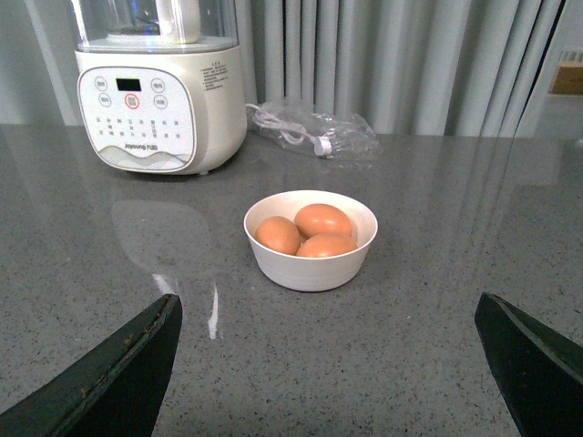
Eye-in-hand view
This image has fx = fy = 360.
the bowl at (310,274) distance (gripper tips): 19 cm.
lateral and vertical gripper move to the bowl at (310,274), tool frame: 1 cm right, then 11 cm down.
